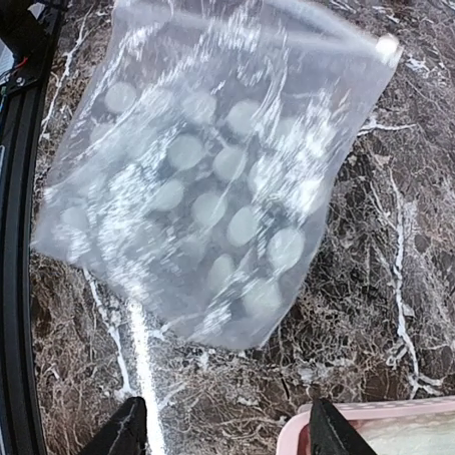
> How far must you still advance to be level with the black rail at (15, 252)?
About 0.220 meters.
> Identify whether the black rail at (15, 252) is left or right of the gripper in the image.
Left.
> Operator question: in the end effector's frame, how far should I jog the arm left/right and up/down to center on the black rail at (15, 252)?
Left: 0.227 meters, down: 0.061 meters.
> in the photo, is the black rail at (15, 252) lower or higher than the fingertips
Higher.
